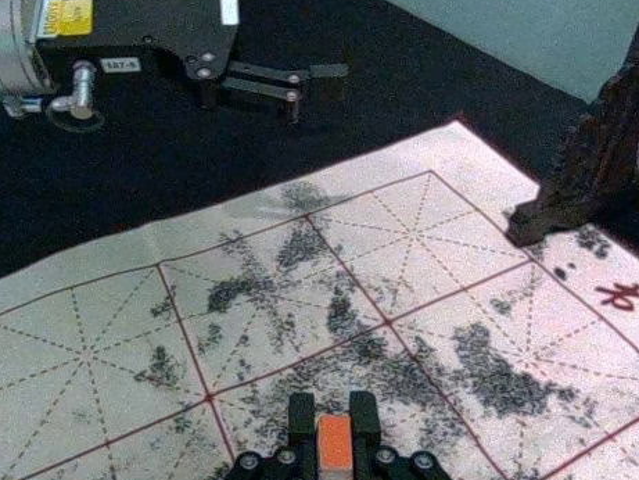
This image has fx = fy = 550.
> Has the small block at (x=334, y=444) got more than 9in of space between it and the camera?
nope
> Find the distance between the spot at (x=610, y=135) and the small block at (x=334, y=444). Measure in inches.
approximately 9.2in
> Tell me whether the spot at (x=250, y=314) is closer to the camera than the spot at (x=489, y=396).
nope
> The spot at (x=467, y=182) is how far from the camera in inches?
approximately 14.6in
> Find the depth of the spot at (x=154, y=459). Measure in inches.
approximately 9.4in
> the depth at the spot at (x=61, y=15) in inches?
approximately 10.1in
